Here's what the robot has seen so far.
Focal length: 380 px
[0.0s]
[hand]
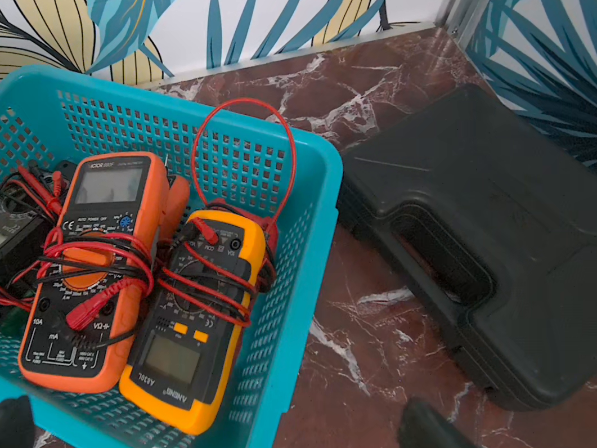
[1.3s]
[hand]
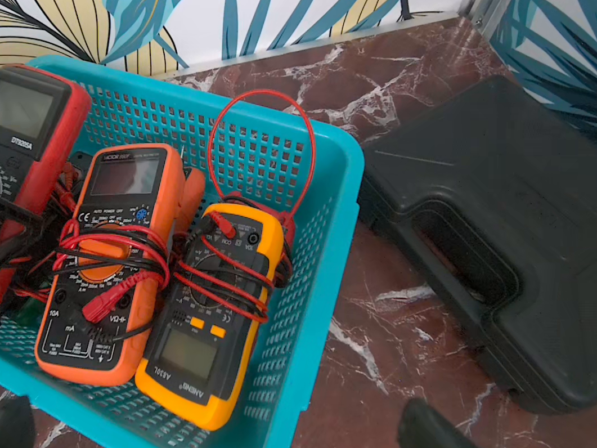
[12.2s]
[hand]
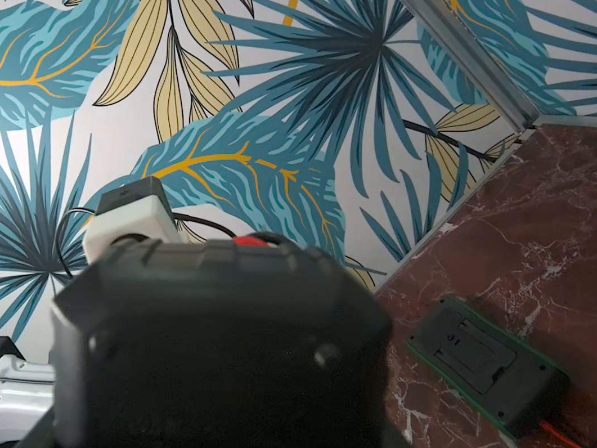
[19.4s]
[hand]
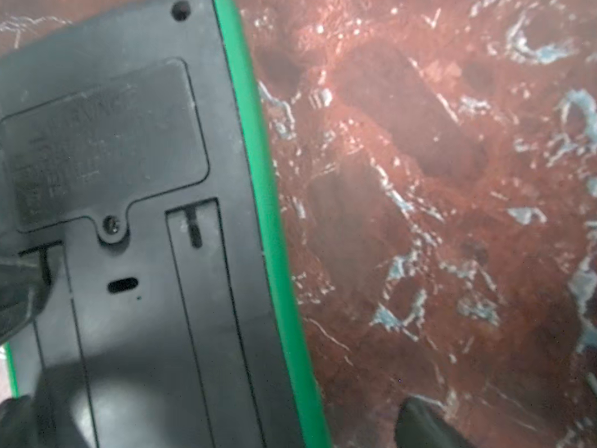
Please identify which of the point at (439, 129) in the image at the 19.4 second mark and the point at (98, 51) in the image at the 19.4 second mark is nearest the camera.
the point at (98, 51) in the image at the 19.4 second mark
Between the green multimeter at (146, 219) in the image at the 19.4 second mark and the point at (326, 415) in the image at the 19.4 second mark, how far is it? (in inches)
approximately 3.3in
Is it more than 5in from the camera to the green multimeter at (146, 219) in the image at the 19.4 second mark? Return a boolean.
false
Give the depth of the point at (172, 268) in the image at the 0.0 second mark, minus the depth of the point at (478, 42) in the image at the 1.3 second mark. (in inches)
-10.6in
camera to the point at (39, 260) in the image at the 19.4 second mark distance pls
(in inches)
approximately 3.5in
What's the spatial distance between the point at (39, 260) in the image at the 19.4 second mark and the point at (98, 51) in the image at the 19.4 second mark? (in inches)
approximately 2.1in
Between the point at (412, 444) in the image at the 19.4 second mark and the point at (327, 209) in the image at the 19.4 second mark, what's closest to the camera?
the point at (412, 444) in the image at the 19.4 second mark
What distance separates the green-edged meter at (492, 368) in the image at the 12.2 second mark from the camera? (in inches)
approximately 18.3in
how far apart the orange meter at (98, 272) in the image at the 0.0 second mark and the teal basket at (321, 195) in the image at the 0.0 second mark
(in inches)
approximately 6.9in
